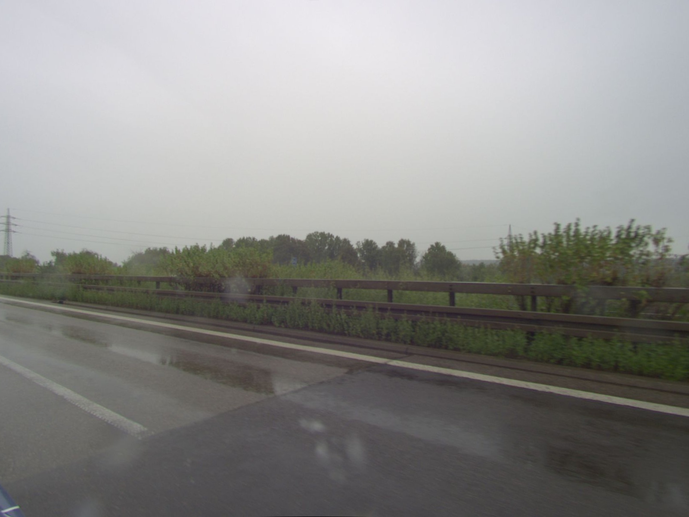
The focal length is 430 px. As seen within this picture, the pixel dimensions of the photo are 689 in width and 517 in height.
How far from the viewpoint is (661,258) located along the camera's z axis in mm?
6182

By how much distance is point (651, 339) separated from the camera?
5.84 m

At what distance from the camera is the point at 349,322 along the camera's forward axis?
8738mm

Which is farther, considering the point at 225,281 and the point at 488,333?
the point at 225,281

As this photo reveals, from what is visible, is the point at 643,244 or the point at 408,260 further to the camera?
the point at 408,260

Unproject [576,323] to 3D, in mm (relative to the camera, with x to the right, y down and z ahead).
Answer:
(3290, 899, 6355)

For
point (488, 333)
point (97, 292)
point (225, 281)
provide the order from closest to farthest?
point (488, 333) → point (225, 281) → point (97, 292)

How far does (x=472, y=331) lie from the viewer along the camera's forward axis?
7.20 m

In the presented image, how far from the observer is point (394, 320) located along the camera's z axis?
8.09 m

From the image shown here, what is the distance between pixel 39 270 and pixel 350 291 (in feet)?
65.2

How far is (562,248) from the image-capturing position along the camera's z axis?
22.6ft

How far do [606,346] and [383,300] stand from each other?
4059 mm

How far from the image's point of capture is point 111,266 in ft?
56.4

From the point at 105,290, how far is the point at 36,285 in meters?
7.65

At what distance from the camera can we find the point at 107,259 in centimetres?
1742

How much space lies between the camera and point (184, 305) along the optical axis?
1224cm

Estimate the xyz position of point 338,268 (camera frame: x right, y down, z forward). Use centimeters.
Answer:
(-15, 23, 973)

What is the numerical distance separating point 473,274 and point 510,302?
24.5 meters

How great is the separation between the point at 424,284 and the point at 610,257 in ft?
9.37

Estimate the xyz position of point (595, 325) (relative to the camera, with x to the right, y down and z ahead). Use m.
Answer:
(3.52, 0.92, 6.30)

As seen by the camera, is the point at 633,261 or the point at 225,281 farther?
the point at 225,281

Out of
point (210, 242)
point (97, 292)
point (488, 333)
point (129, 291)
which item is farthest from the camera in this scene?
point (97, 292)

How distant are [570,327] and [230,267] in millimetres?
7751
